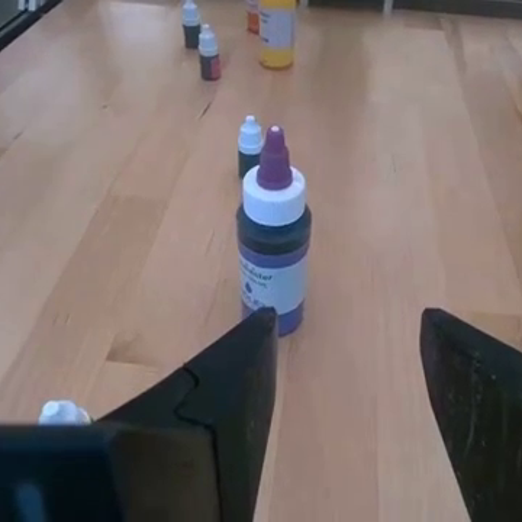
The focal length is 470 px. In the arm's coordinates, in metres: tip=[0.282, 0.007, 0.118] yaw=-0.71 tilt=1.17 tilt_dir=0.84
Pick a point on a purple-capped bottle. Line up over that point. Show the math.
Purple-capped bottle: pixel (273, 215)
Where the gripper would land: (316, 518)
Error right in the picture ≈ -0.022 m
Error up in the picture ≈ 0.089 m
Picture right, in the arm's axes = (cos(yaw), sin(yaw)) = (cos(-0.71), sin(-0.71)) = (0.758, -0.652)
Picture up, in the arm's axes = (-sin(yaw), cos(yaw)) = (0.652, 0.758)
Move = error right · picture right + error up · picture up = -0.022 · (0.758, -0.652) + 0.089 · (0.652, 0.758) = (0.041, 0.082) m
Goal = tip + move = (0.282, 0.007) + (0.041, 0.082) = (0.323, 0.089) m
Length of the move = √(0.041² + 0.082²) = 0.092 m
Lined up before the move (within 0.02 m)? 0.092 ≥ 0.02, so no
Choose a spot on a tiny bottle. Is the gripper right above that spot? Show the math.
Tiny bottle: pixel (209, 52)
Where the gripper would land: (316, 518)
Error right in the picture ≈ -0.095 m
Error up in the picture ≈ 0.370 m
Picture right, in the arm's axes = (cos(yaw), sin(yaw)) = (cos(-0.71), sin(-0.71)) = (0.758, -0.652)
Picture up, in the arm's axes = (-sin(yaw), cos(yaw)) = (0.652, 0.758)
Move = error right · picture right + error up · picture up = -0.095 · (0.758, -0.652) + 0.370 · (0.652, 0.758) = (0.169, 0.342) m
Goal = tip + move = (0.282, 0.007) + (0.169, 0.342) = (0.451, 0.349) m
Length of the move = √(0.169² + 0.342²) = 0.381 m
Lined up (within 0.02 m)? 0.381 ≥ 0.02, so no
